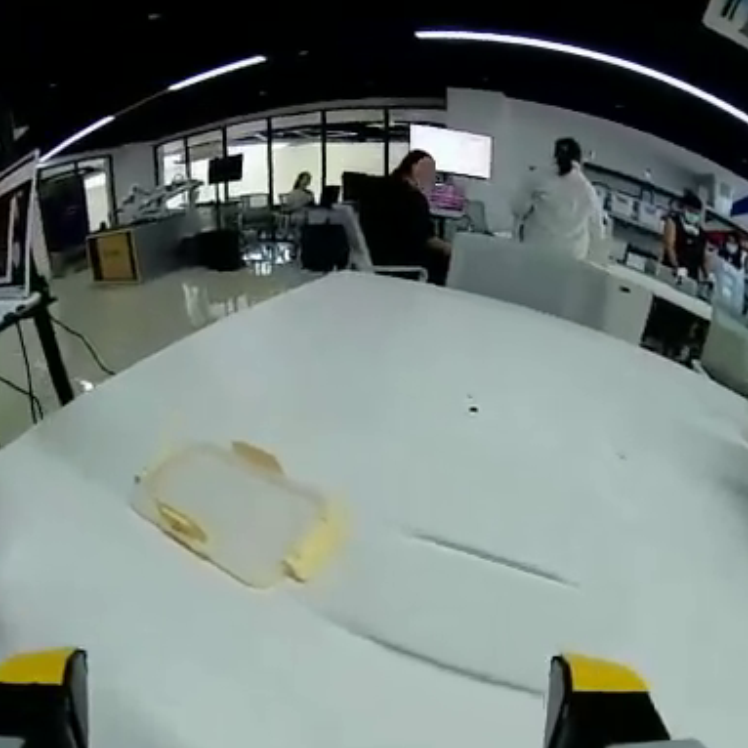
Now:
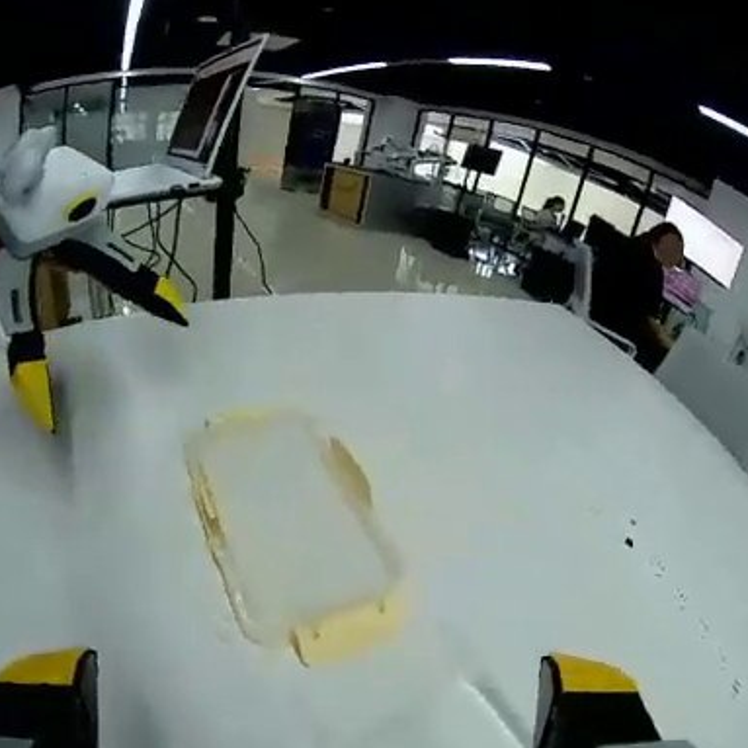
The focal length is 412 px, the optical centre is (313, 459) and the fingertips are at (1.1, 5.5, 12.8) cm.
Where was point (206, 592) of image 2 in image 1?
[208, 578]
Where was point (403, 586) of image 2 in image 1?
[332, 504]
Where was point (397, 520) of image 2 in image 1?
[307, 471]
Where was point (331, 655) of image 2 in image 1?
[316, 565]
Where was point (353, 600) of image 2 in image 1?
[306, 528]
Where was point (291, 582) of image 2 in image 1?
[261, 539]
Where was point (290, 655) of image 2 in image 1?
[288, 581]
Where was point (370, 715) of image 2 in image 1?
[363, 584]
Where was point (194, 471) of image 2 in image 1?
[150, 511]
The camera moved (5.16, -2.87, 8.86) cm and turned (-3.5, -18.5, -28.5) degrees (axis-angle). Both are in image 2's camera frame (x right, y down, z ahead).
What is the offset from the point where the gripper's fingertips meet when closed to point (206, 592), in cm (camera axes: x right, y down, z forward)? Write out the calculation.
In image 1: (208, 578)
Lens distortion: small
Corrected for the turn = (208, 578) rotated by (3.5, 18.5, 28.5) degrees = (303, 518)
Disparity in x = 303 - 206 = 97 px
Pixels from centre = 303 - 313 = -10 px
Depth = (focal length * move right - pixels from centre * move ahead) / disparity = (412 * 5.16 - (-10) * 8.86) / 97 = (2125.92 - (-88.6)) / 97 = 2214.52 / 97 = 22.8 cm
Right of the camera ~ -6.4 cm
Down from the camera ~ 7.9 cm
From the fingertips = (right, down, depth) - fingertips = (-6.4, 7.9, 22.8) - (1.1, 5.5, 12.8) = (-7.5, 2.4, 10.0) cm
Between the fingers? no
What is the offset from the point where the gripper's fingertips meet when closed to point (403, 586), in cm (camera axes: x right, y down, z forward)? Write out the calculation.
In image 1: (332, 504)
Lens distortion: too large to triangulate
Depth ~ 24.5 cm
Right of the camera ~ 5.6 cm
Down from the camera ~ 8.0 cm
From the fingertips = (right, down, depth) - fingertips = (5.6, 8.0, 24.5) - (1.1, 5.5, 12.8) = (4.5, 2.5, 11.7) cm
Between the fingers? no
